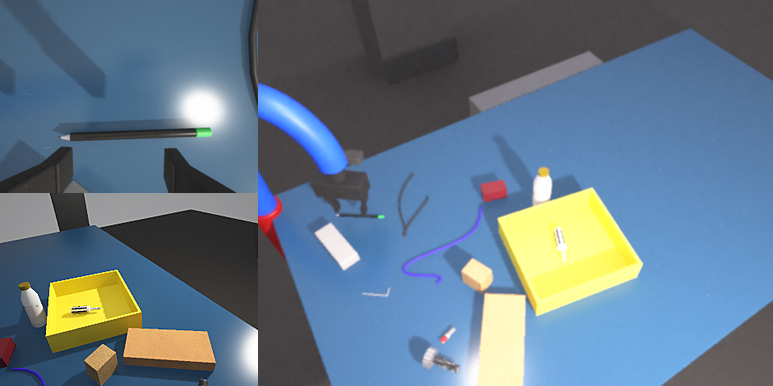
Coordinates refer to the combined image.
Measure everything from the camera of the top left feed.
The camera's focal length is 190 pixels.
<question>30 cm — is the spot at pixel (x=83, y=27) closer than that to the camera?</question>
<answer>Yes.</answer>
<question>Give me the range from the camera to the pen at (x=138, y=134). Round it.</question>
<answer>Around 18 cm.</answer>
<question>Using depth, how far is the pen at (x=138, y=134) from the spot at pixel (x=202, y=159)? Round it.</question>
<answer>Around 7 cm.</answer>
<question>In this photo, does the spot at pixel (x=17, y=67) lie less than 30 cm from the point the shot was taken from?</question>
<answer>Yes.</answer>
<question>Depth of the spot at pixel (x=67, y=124) from the viewer? Round it.</question>
<answer>Around 18 cm.</answer>
